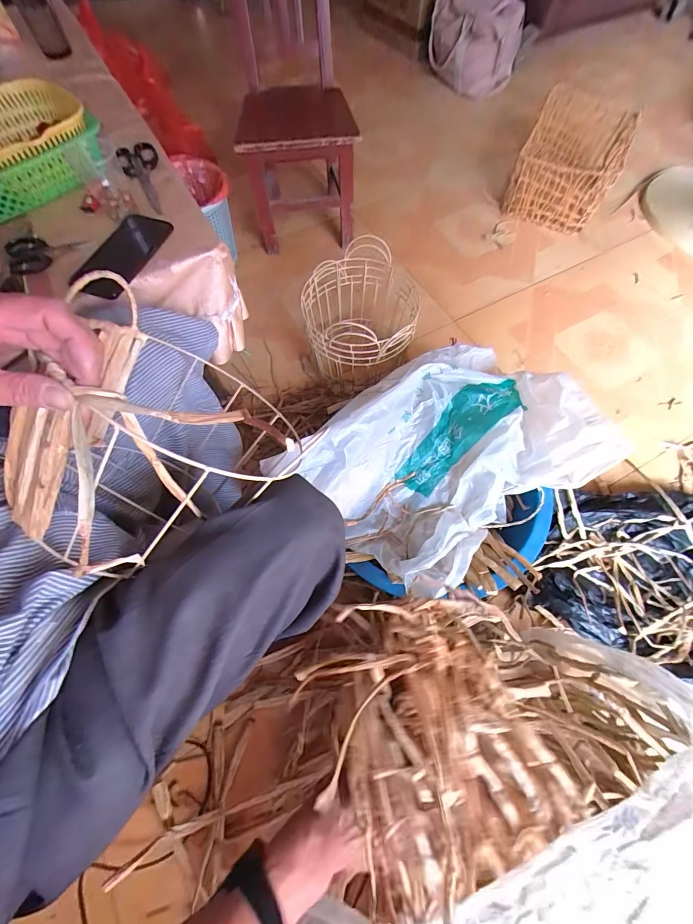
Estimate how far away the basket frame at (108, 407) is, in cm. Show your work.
Opposite edges: (77, 280), (286, 477)
Real size ≈ 26.2 cm
Size in pixels = √((286 − 77)² + (477 − 280)²) = 287 px
Focal length ≈ 350 px
Depth = focal length × real size ÷ size in pixels = 350 × 26.2 ÷ 287 = 32.0 cm
